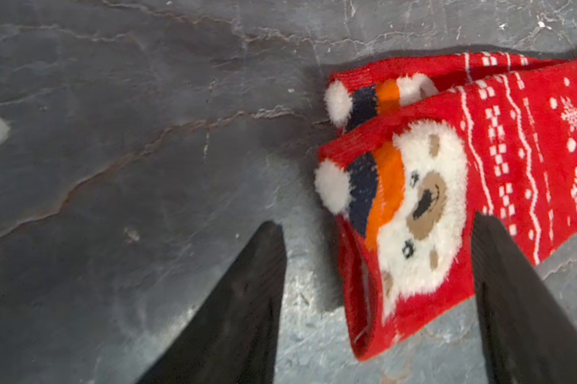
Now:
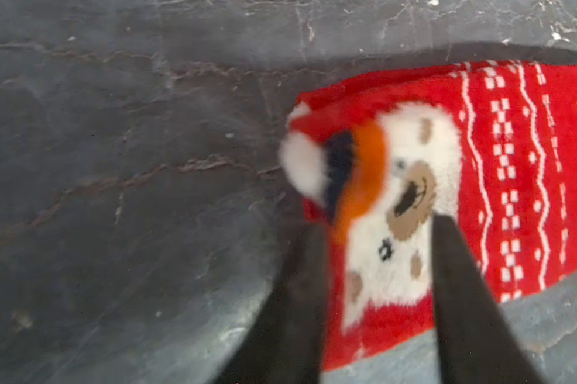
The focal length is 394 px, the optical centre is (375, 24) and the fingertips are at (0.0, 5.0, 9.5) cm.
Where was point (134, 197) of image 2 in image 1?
[217, 137]
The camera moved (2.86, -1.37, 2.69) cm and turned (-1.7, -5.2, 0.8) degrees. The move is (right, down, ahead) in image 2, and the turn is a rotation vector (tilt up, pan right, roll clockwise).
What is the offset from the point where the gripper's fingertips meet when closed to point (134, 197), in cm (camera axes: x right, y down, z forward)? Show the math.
Match in image 1: (217, 137)
Lens distortion: small
Without the rotation = (217, 137) rotated by (1.7, 5.2, -0.8) degrees = (260, 123)
Shift in x = 260 - 134 = 126 px
Pixels from centre = 260 - 375 = -115 px
Depth = (focal length * move right - pixels from centre * move ahead) / shift = (394 * 2.86 - (-115) * 2.69) / 126 = (1126.84 - (-309.35)) / 126 = 1436.19 / 126 = 11.4 cm
Right of the camera: about -7.0 cm
Down from the camera: about 4.7 cm
Offset = (right, down, depth) - fingertips = (-7.0, 4.7, 11.4) - (0.0, 5.0, 9.5) = (-7.0, -0.3, 1.9) cm
Is that point where the fingertips would close? no
